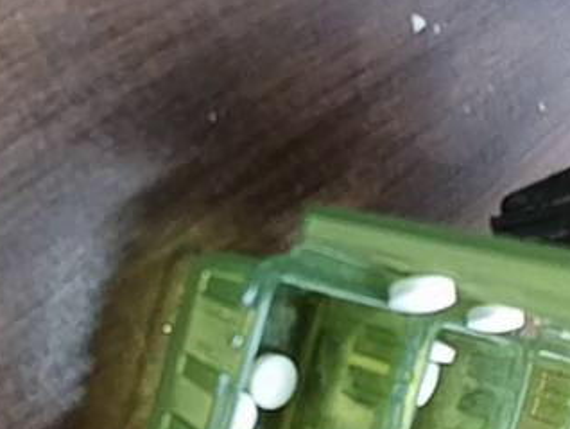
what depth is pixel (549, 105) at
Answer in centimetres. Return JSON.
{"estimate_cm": 13.4}
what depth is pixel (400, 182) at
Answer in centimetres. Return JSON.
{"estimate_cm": 10.6}
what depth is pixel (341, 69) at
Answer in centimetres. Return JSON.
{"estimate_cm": 9.7}
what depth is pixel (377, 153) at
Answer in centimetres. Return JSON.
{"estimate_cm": 10.2}
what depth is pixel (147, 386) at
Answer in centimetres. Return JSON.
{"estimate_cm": 8.1}
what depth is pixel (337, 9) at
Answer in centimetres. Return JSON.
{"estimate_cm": 9.6}
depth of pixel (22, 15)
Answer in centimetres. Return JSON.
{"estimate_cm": 6.8}
